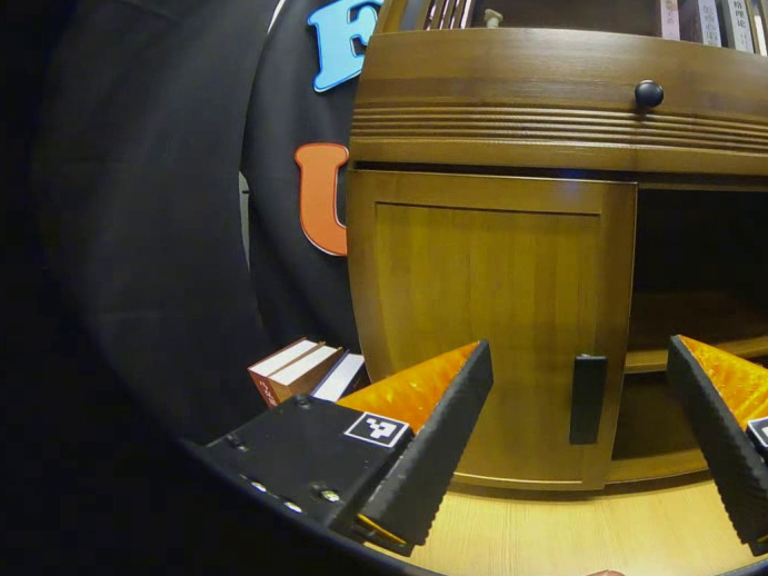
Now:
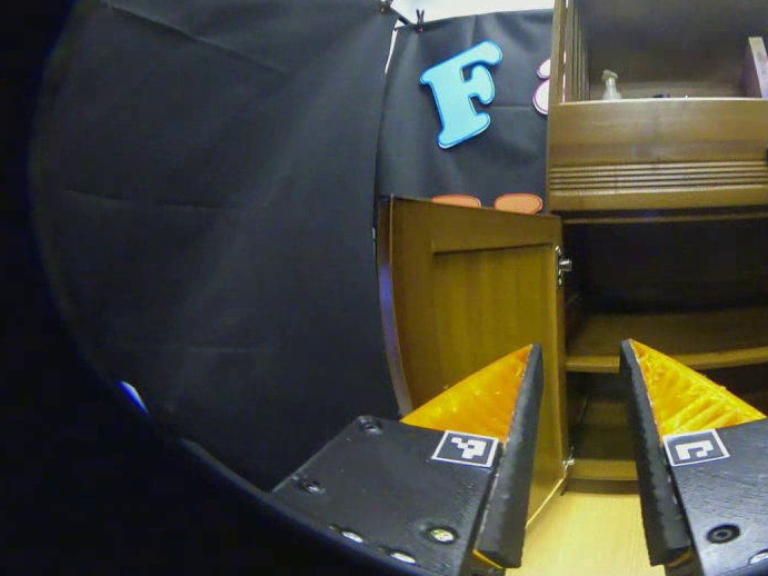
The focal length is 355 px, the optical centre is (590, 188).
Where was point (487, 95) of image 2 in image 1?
[368, 37]
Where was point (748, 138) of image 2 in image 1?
[611, 81]
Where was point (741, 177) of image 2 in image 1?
[596, 131]
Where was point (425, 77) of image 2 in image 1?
[312, 18]
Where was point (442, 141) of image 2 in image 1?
[318, 85]
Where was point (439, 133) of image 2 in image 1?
[316, 77]
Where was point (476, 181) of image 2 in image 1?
[342, 132]
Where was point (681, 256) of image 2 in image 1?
hidden
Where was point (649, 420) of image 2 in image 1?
on the gripper
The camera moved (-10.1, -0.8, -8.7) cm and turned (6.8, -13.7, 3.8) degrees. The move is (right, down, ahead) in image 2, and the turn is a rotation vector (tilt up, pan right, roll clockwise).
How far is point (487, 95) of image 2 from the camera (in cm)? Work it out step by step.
In image 1: (368, 37)
Lens distortion: too large to triangulate
Depth by eye ~ 88.4 cm
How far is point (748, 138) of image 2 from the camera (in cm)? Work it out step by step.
In image 1: (611, 81)
Lens distortion: too large to triangulate
Depth by eye ~ 38.8 cm
